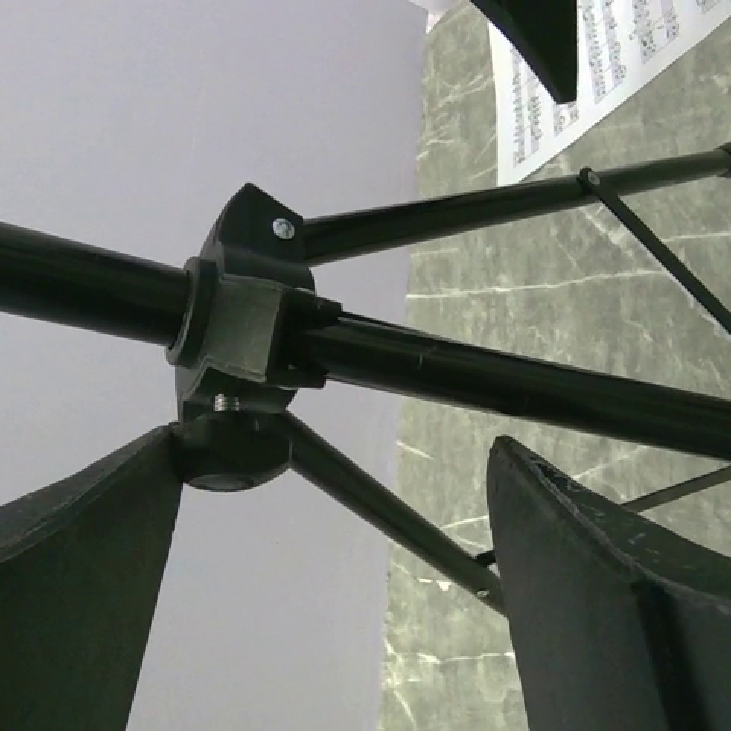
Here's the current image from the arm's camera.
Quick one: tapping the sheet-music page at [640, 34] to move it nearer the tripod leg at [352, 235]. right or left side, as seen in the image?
Right
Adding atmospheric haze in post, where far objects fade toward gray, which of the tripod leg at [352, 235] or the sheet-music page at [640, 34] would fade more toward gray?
The sheet-music page
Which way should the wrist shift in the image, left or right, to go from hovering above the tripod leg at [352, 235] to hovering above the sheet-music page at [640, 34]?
Right
